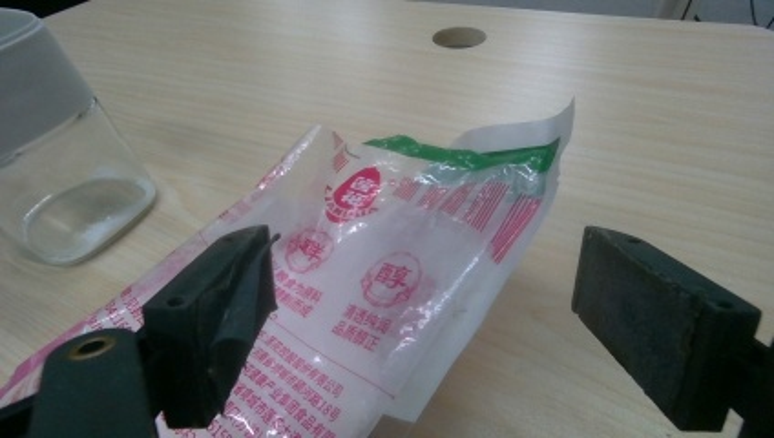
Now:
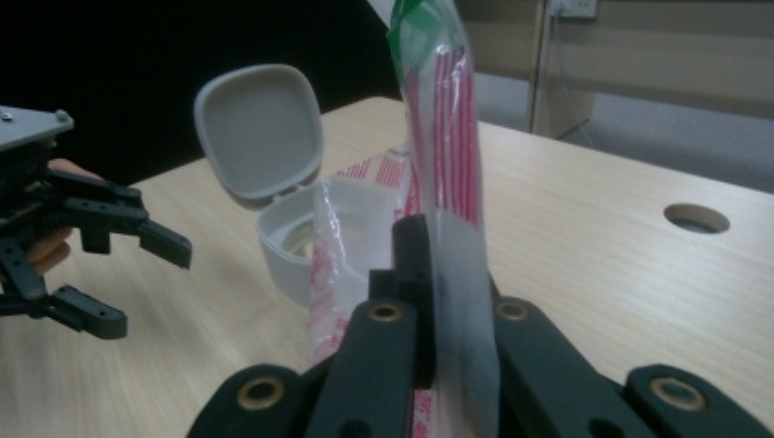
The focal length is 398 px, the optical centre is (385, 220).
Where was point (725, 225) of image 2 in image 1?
[483, 38]
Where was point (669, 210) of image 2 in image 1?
[436, 36]
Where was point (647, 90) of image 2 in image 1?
out of view
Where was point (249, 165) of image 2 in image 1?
out of view
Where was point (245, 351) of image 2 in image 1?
out of view
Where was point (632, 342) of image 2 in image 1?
hidden
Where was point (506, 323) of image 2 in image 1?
on the gripper
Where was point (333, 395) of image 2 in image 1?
on the gripper
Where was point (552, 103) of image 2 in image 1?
out of view
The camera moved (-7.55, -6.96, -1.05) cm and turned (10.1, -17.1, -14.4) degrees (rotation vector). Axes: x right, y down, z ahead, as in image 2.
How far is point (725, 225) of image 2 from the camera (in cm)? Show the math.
Match in image 1: (483, 38)
Lens distortion: small
Corrected for the turn = (483, 38) rotated by (-10.1, 17.1, 14.4) degrees = (651, 145)
Parallax in y = 145 - 225 = -80 px
Pixels from centre = 145 - 220 = -75 px
Depth = (focal length * move down - pixels from centre * move ahead) / parallax = (398 * (-6.96) - (-75) * (-1.05)) / (-80) = (-2770.08 - 78.75) / (-80) = -2848.83 / (-80) = 35.6 cm
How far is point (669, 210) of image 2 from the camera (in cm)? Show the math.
Match in image 1: (436, 36)
Lens distortion: small
Corrected for the turn = (436, 36) rotated by (-10.1, 17.1, 14.4) degrees = (596, 135)
Parallax in y = 135 - 210 = -75 px
Pixels from centre = 135 - 220 = -85 px
Depth = (focal length * move down - pixels from centre * move ahead) / parallax = (398 * (-6.96) - (-85) * (-1.05)) / (-75) = (-2770.08 - 89.25) / (-75) = -2859.33 / (-75) = 38.1 cm
